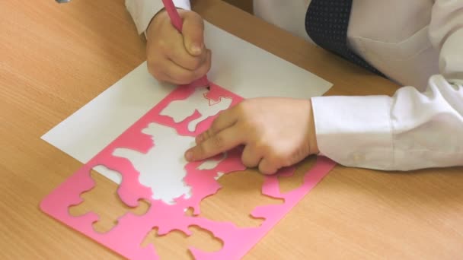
Is the white paper sheet less than 500mm from the camera? Write 1 for yes and 0 for no.
0

Camera distance of pixel (55, 200) (mm)? Reply in plain English.
Its depth is about 790mm.

At what distance from the camera does pixel (97, 135) appear (mm)? Reply in plain English.
Its depth is about 839mm.

